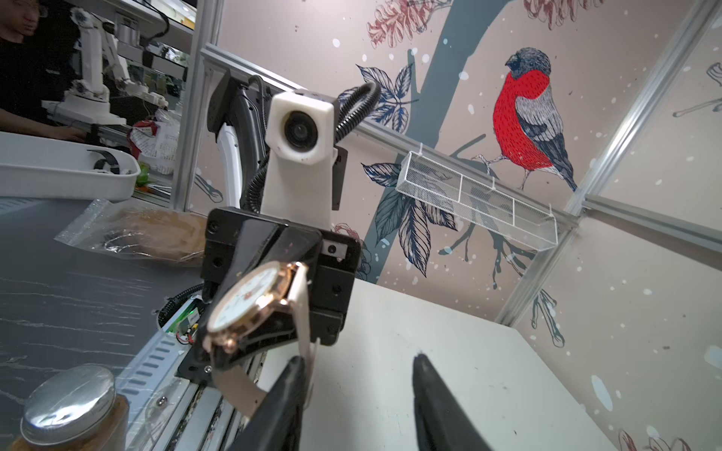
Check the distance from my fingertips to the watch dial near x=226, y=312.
5.2 cm
